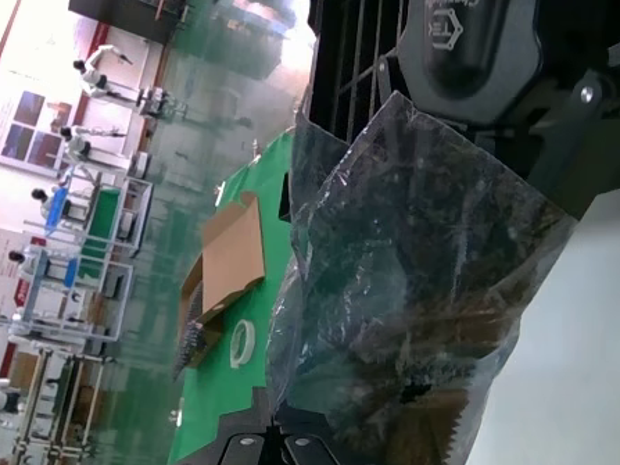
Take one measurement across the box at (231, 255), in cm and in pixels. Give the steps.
Actual size ~ 42.5 cm
Opposite edges: (193, 365), (253, 195)
Size in the image = sqrt((253 - 193)**2 + (365 - 195)**2) = 180 px
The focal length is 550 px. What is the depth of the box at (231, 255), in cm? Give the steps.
Depth = focal length * actual size / size in the image = 550 * 42.5 / 180 = 129.9 cm
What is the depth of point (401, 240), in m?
0.196
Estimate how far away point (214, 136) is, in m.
4.979
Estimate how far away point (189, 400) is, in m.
1.295
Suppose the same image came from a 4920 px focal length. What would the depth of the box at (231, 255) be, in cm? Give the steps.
Depth = focal length * actual size / size in the image = 4920 * 42.5 / 180 = 1161.7 cm
